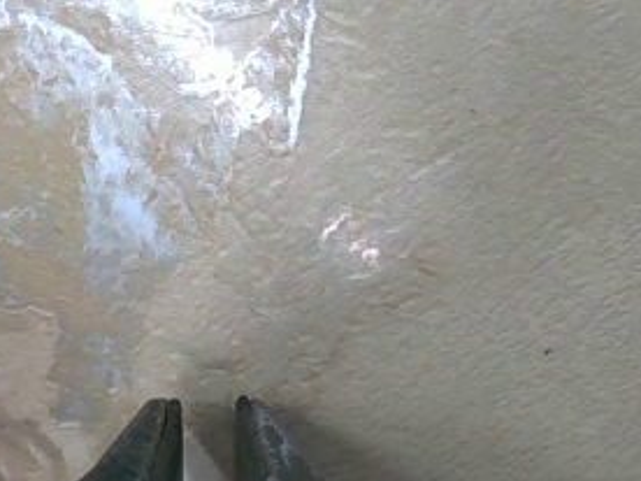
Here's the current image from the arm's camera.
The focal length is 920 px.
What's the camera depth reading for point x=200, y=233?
14.8 centimetres
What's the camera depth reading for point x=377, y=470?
14.4 centimetres
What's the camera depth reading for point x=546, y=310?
13.2 centimetres
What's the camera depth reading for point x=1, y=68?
15.5 centimetres
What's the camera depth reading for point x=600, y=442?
13.3 centimetres
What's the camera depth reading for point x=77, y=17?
14.8 centimetres
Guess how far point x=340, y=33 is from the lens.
13.5 centimetres
